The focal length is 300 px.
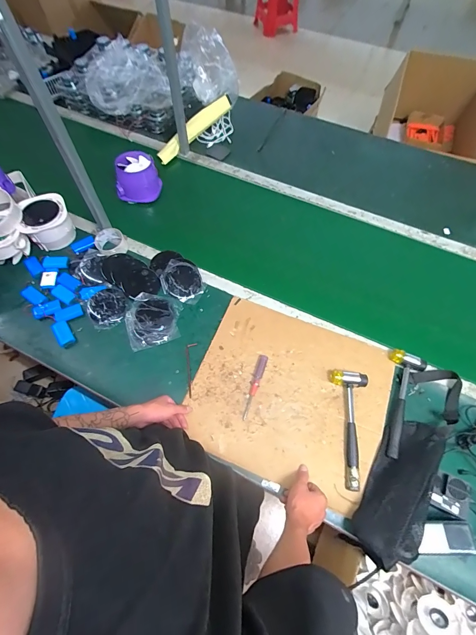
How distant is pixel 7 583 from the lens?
0.505ft

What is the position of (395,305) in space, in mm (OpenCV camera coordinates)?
(465, -34, 895)

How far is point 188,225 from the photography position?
1.334 meters

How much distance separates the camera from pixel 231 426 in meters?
0.703

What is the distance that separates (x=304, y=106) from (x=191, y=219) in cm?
142.4

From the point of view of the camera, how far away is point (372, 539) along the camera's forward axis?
0.553 meters

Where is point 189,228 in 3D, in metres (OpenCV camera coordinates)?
(-0.214, -0.393, 1.345)

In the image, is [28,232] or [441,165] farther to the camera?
[441,165]

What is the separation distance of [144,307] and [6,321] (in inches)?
14.82

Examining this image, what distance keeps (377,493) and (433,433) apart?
0.641 feet

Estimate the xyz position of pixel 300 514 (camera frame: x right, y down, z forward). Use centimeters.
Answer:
(11.2, 35.6, 54.8)

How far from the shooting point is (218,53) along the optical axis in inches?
46.03

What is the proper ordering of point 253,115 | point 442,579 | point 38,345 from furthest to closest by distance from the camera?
point 253,115 > point 38,345 > point 442,579

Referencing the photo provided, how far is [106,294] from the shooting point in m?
0.837

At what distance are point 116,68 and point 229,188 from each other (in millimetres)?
558

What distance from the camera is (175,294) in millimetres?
860

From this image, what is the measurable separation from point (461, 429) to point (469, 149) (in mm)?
1419

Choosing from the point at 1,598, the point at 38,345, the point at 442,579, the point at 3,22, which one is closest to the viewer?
the point at 1,598

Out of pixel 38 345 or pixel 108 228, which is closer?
pixel 38 345

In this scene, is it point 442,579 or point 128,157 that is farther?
point 128,157

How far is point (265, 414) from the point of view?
0.717 metres

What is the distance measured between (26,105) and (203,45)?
31.68 inches

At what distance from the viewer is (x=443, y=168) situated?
1.140 m
